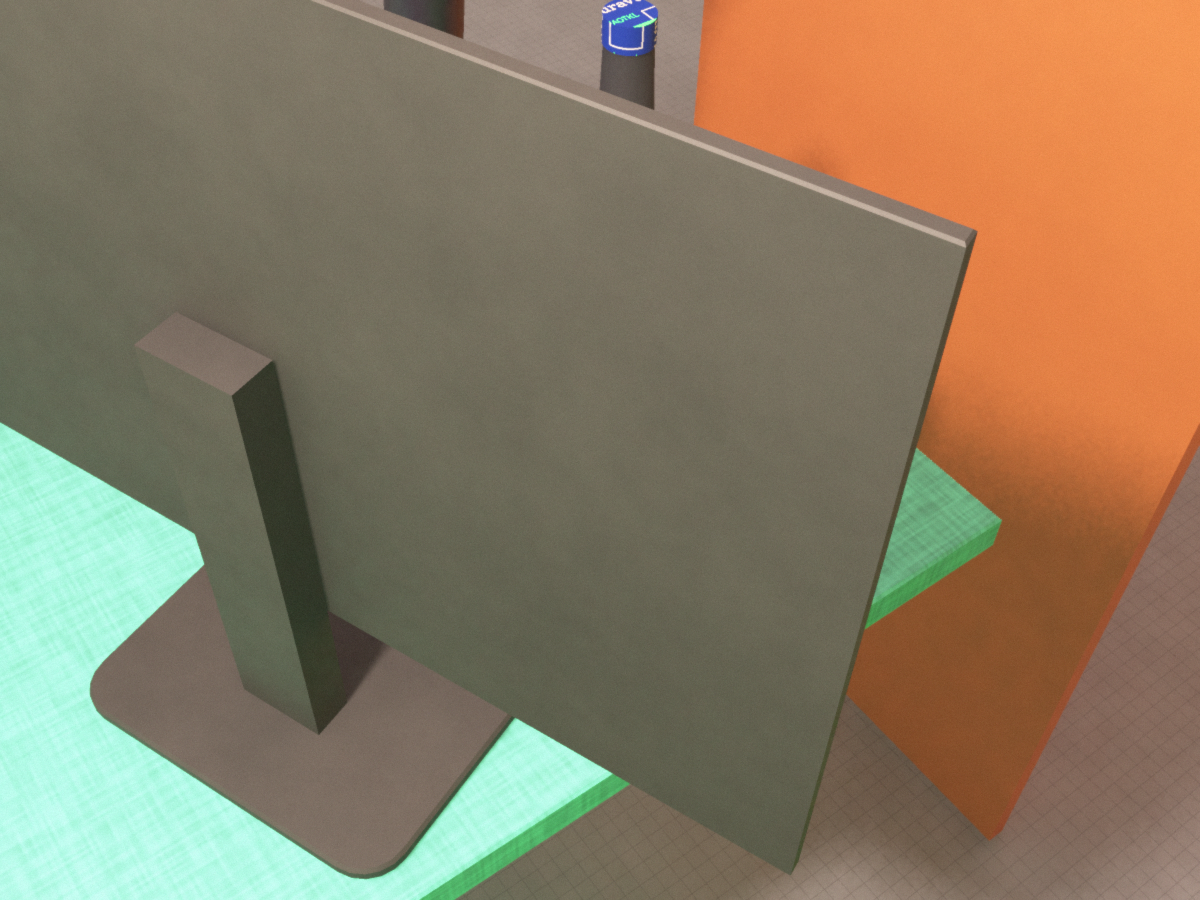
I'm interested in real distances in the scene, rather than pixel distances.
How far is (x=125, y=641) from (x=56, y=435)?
129 millimetres

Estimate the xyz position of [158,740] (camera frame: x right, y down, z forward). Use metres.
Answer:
(-0.245, 0.161, 0.757)

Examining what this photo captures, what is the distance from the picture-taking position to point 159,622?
2.656ft

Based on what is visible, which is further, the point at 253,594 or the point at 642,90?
the point at 642,90

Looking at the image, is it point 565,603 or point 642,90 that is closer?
point 565,603

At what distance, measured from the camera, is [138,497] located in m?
0.755

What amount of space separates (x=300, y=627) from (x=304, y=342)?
19.4 cm

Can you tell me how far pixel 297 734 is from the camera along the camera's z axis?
0.761 metres

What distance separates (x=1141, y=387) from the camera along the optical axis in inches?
40.03

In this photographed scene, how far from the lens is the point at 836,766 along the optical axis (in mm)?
1530

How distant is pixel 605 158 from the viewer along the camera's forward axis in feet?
1.306

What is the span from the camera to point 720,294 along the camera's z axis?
1.338ft

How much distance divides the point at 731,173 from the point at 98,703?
55.4cm

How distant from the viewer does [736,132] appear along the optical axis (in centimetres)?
129.3

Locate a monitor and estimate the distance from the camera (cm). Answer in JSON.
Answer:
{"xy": [457, 409], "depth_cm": 52.5}

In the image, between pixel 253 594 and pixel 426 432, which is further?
pixel 253 594

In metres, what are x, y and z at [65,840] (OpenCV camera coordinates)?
(-0.284, 0.208, 0.727)

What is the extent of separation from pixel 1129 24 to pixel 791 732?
0.588 m
